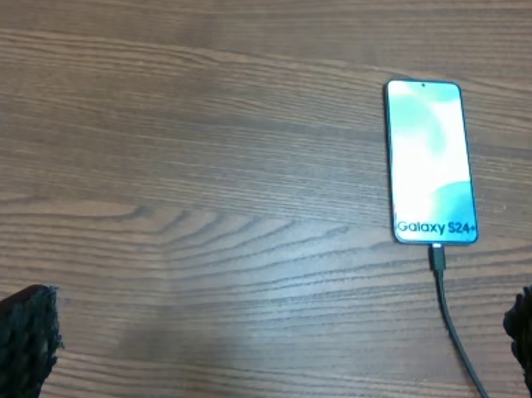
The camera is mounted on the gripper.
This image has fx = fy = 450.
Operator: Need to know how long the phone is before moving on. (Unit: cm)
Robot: 15.5 cm
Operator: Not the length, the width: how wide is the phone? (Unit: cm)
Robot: 7.4 cm
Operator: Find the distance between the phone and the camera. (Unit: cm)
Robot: 40.5 cm
